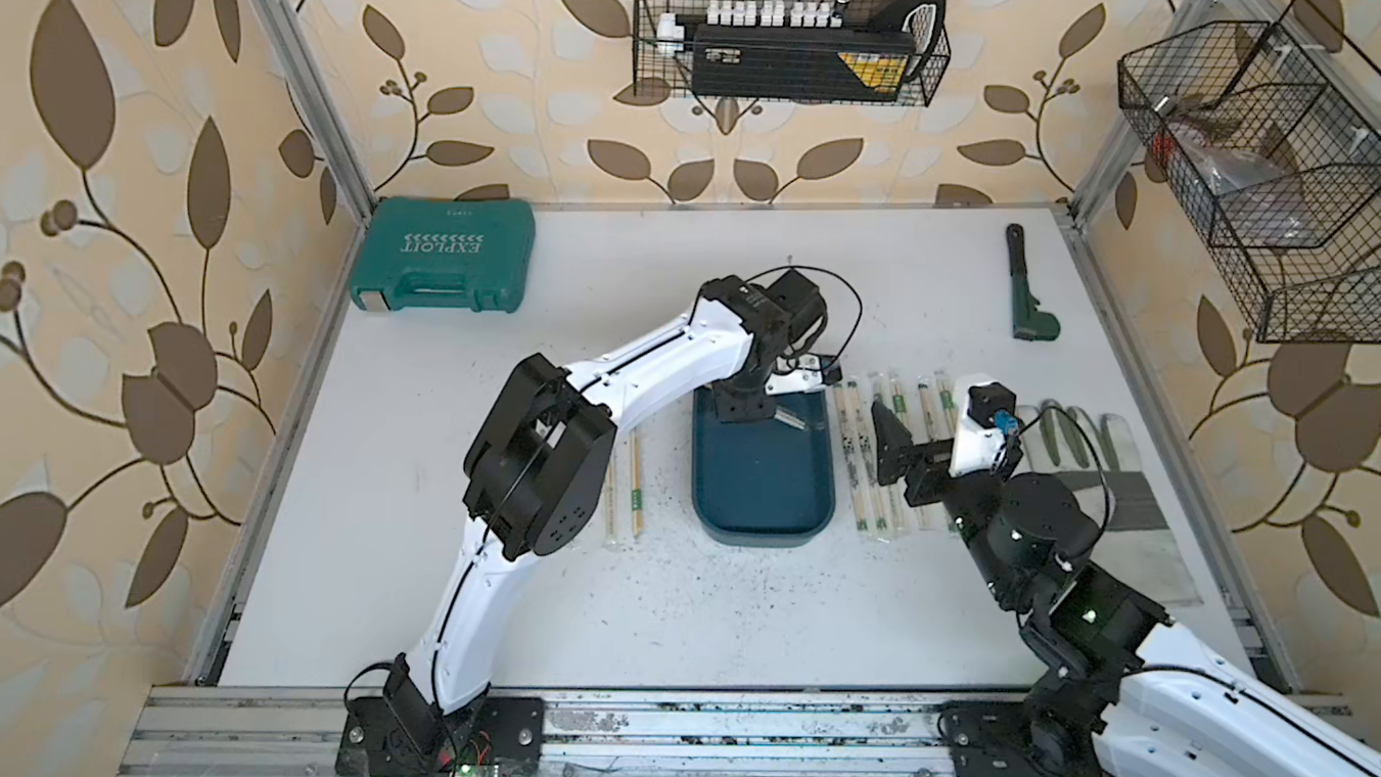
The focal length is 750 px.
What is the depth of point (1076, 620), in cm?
58.6
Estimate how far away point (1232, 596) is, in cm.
86.9
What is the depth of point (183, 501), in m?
0.832
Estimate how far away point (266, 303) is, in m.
1.004
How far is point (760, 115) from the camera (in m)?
1.119
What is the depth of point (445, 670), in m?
0.626
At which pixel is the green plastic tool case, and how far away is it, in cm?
(472, 255), 111.0 cm
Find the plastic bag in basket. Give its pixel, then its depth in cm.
(1225, 166), 74.6 cm
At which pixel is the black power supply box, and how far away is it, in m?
(731, 62), 0.850 m
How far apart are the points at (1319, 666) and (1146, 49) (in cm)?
70.0
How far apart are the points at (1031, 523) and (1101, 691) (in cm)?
14.7
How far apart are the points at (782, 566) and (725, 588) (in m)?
0.072
